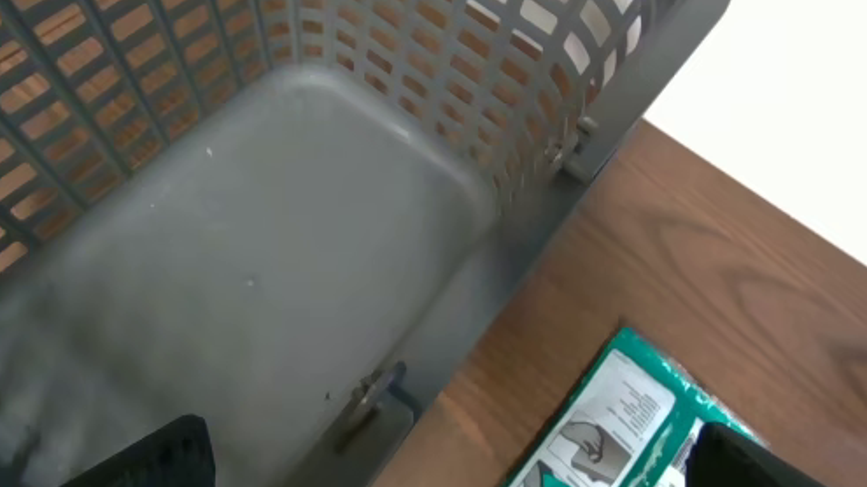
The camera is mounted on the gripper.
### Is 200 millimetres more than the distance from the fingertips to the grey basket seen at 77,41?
No.

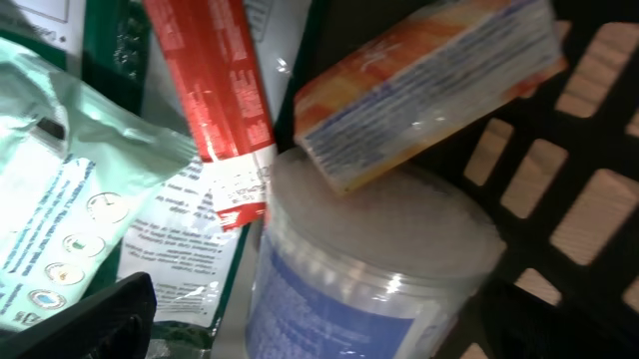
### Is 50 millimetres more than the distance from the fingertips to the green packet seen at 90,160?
No.

